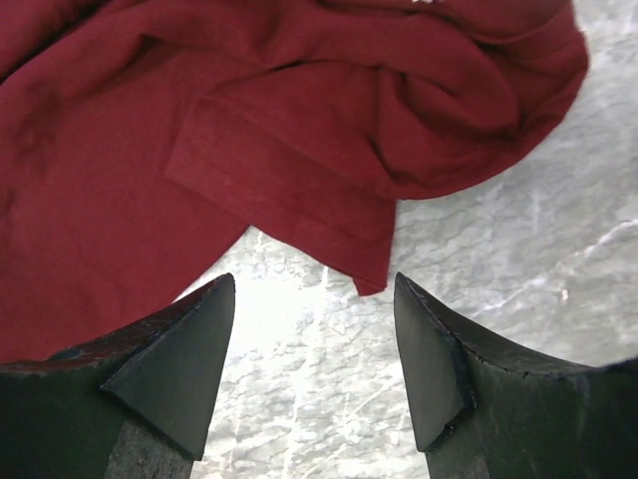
Is the gap between the camera and the surface at (98,364) smaller than 2in? Return a boolean.
Answer: false
Which is closer to the camera if you compare the surface at (303,280) and the surface at (395,94)?
Answer: surface at (395,94)
camera to the surface at (389,177) distance pls
Use inches. Number only.
Answer: 8.2
Compare the depth of the surface at (432,390) and the surface at (328,214); which is closer to the camera?
Answer: surface at (432,390)
